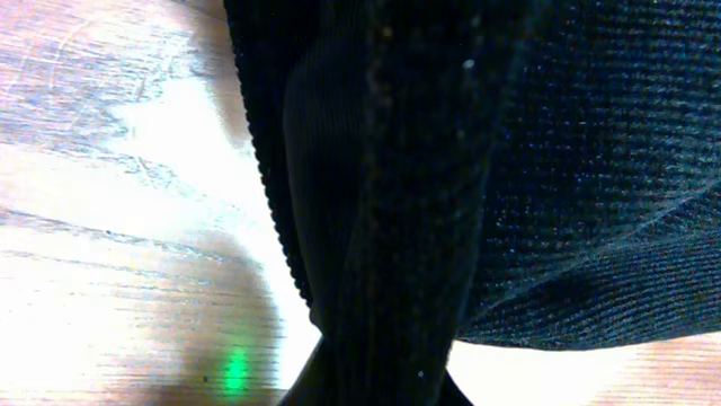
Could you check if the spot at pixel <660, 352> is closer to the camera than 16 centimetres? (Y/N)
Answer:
N
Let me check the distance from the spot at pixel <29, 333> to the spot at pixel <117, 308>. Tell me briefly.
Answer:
About 3.4 centimetres.
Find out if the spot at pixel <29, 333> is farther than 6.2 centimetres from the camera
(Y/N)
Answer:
Y
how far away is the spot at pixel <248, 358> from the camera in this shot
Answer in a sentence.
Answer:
The depth is 16.9 centimetres.
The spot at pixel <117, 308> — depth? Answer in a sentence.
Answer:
It's 14.0 centimetres away.
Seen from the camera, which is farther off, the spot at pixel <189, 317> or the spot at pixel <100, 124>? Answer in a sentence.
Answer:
It's the spot at pixel <189, 317>.
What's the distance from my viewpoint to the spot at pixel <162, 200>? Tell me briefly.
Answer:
11.9 centimetres from the camera.
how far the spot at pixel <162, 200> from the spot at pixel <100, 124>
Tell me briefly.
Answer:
Best guess: 2.8 centimetres.
